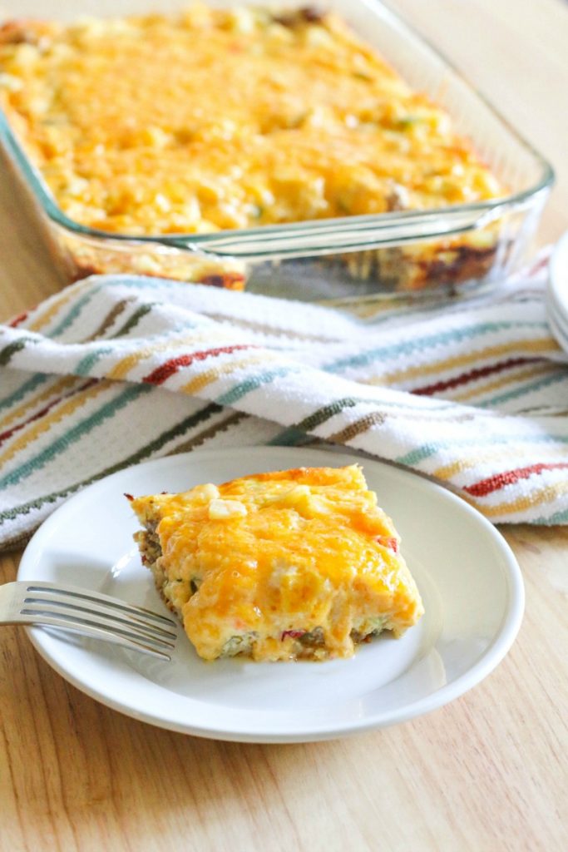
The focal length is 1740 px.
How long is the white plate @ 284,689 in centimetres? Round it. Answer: 17
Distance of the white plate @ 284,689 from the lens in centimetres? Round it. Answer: 58
